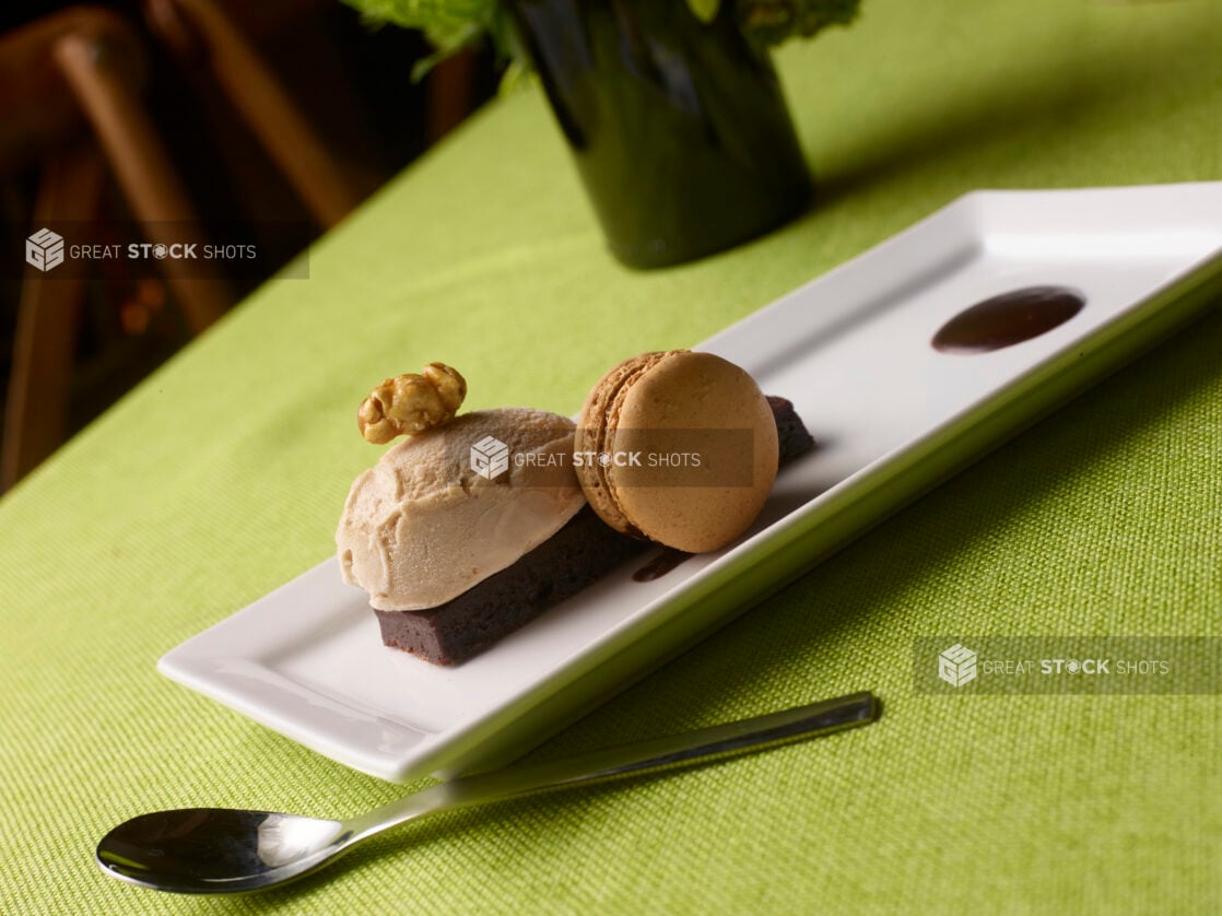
Q: Give an estimate of the overall length of the spoon handle @ (629, 761).
A: approximately 104 millimetres
Q: How far are the caramelized walnut @ (411, 403) and the chocolate brownie @ (539, 576) from each other?
A: approximately 48 millimetres
Q: distance from the metal spoon @ (318, 844) to the hazelnut gelato scoop @ (457, 506)?
A: approximately 84 millimetres
Q: The spoon handle @ (629, 761) and the caramelized walnut @ (411, 403): which of them is farther from the lens?
A: the caramelized walnut
Q: Judging by the image, how wide do you think the hazelnut gelato scoop @ (457, 506) is?
A: approximately 35 millimetres
